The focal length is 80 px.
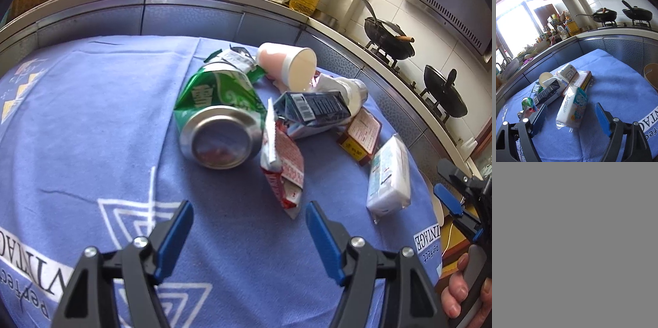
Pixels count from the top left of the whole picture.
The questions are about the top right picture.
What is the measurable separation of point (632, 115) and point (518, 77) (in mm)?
894

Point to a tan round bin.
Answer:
(657, 79)

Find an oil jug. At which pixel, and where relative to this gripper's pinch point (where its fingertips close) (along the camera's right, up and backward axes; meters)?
(571,26), offset (-0.048, 0.866, -0.818)

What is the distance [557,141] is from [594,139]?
0.337ft

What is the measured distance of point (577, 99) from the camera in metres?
0.174

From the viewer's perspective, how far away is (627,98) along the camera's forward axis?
0.174 meters

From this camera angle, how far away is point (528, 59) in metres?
0.875

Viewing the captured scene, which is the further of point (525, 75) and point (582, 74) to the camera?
point (525, 75)

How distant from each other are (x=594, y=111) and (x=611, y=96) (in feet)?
0.211

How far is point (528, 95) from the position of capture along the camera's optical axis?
0.392m

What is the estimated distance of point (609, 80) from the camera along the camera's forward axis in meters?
0.236

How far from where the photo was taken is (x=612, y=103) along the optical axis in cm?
18.8

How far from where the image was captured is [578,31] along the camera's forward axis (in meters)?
1.021

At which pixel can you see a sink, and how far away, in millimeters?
(510, 67), 593 millimeters

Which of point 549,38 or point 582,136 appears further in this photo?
point 549,38

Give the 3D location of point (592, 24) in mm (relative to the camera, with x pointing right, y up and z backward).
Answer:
(273, 942, -993)

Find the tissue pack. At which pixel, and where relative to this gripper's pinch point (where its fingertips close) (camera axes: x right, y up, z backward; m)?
(573,108), offset (0.003, -0.018, -0.033)

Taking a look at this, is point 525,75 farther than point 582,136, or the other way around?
point 525,75

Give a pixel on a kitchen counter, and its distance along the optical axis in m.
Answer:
(557,47), 0.783 m

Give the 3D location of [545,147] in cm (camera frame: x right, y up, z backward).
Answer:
(-8.9, -19.4, -14.7)

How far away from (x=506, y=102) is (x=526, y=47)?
92.0 cm

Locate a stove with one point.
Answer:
(613, 26)

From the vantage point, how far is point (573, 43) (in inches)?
34.51
